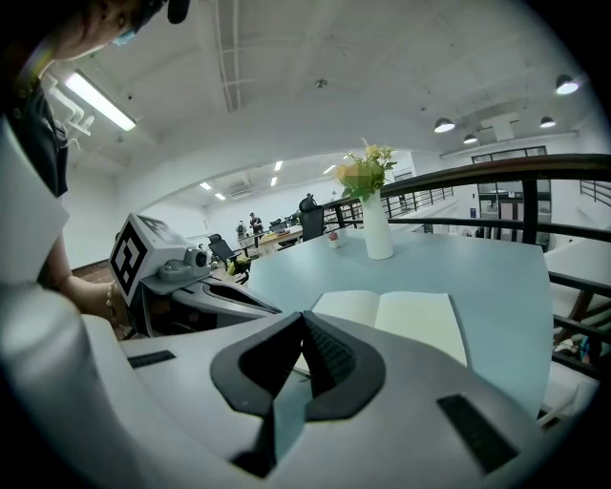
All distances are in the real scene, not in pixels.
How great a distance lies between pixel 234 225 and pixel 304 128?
4.324m

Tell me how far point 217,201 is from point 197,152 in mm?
3536

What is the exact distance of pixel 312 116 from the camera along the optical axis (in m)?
2.400

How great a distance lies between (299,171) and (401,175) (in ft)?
12.321

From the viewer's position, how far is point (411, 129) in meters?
2.893

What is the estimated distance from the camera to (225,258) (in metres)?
2.378

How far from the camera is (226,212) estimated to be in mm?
5305

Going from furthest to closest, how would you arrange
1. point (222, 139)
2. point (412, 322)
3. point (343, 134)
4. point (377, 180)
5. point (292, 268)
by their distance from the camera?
point (343, 134) → point (222, 139) → point (292, 268) → point (377, 180) → point (412, 322)

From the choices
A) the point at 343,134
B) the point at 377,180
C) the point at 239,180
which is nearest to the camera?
the point at 377,180

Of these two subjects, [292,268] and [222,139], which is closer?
[292,268]

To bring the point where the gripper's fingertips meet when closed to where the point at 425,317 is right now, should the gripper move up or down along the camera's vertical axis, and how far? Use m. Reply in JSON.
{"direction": "down", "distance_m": 0.083}

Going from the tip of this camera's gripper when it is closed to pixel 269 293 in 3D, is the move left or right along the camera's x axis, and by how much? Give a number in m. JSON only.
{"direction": "left", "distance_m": 0.116}

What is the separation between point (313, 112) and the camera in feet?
7.752

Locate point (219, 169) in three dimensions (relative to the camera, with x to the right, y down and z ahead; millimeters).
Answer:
(-1613, -1366, 2293)

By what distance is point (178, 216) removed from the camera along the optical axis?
4038 mm

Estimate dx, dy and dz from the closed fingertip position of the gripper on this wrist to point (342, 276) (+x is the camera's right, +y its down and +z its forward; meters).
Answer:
(0.127, 0.057, 0.345)

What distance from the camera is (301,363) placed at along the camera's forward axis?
192 millimetres

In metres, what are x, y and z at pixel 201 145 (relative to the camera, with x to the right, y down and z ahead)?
(-1.937, -1.816, 2.051)

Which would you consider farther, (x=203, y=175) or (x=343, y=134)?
(x=343, y=134)

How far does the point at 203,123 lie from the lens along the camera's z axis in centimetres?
193.0

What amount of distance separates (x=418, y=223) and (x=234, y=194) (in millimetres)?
5863

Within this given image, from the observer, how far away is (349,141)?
2800 millimetres

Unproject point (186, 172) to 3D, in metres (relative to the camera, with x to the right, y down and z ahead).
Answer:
(-2.237, -1.323, 2.101)

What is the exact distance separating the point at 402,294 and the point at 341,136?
3.494 m

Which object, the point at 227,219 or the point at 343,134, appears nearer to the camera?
the point at 343,134

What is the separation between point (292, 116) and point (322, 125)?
636 mm

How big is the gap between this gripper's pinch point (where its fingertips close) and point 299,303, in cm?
29.5
